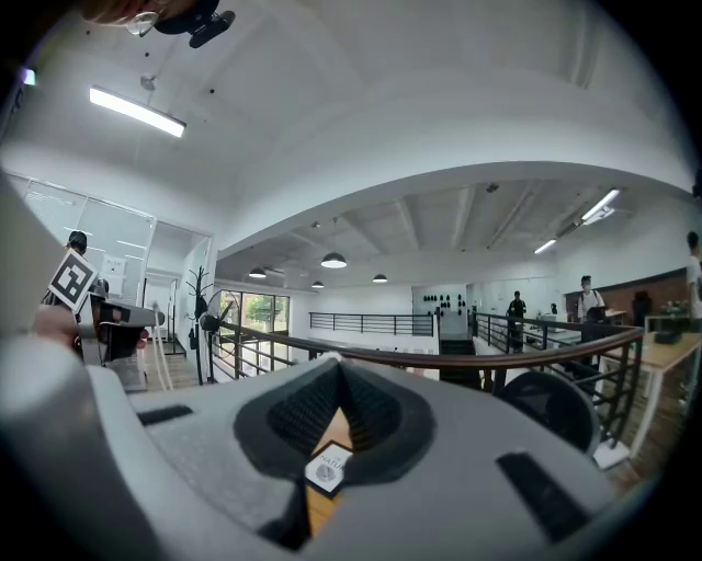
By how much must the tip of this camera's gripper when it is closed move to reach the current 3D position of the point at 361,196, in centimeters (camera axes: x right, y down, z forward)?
(14.7, -69.7, 108.0)

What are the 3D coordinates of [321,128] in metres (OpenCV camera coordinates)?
(-0.249, -1.781, 1.523)

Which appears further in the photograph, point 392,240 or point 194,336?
point 392,240

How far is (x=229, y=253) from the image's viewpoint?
2451mm

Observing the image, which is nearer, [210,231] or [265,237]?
[265,237]

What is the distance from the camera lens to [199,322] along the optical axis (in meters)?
1.719

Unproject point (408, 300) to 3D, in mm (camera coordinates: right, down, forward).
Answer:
(2536, 810, 6108)

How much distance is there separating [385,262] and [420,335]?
315.3 cm

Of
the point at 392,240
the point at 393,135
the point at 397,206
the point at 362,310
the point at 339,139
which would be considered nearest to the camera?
the point at 393,135

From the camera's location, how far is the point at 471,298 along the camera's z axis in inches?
207.13

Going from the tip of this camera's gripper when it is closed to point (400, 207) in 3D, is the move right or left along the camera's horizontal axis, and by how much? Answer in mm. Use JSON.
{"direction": "right", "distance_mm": 1355}

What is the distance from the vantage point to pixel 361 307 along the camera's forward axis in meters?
6.919

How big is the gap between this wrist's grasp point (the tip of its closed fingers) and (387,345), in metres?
6.641

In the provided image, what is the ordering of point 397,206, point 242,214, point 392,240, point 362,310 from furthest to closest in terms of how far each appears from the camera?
point 362,310, point 392,240, point 397,206, point 242,214

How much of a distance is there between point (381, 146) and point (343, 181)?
1.382 feet

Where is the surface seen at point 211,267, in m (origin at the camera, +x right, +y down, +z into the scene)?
(-2.057, -0.189, 2.166)

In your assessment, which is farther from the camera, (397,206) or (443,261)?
(443,261)

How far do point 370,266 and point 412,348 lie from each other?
3630 millimetres

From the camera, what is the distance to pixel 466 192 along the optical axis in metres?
2.646

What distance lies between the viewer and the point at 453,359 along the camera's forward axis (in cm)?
76.0

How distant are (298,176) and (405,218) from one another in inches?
128.07

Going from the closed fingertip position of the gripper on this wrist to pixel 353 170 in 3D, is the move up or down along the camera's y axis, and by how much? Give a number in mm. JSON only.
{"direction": "up", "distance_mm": 938}

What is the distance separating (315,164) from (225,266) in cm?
486.3

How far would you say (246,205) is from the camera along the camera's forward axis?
6.878 feet

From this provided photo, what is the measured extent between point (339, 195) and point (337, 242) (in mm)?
4328

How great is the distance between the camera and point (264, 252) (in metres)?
5.803

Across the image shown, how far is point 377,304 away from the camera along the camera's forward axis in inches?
261.09
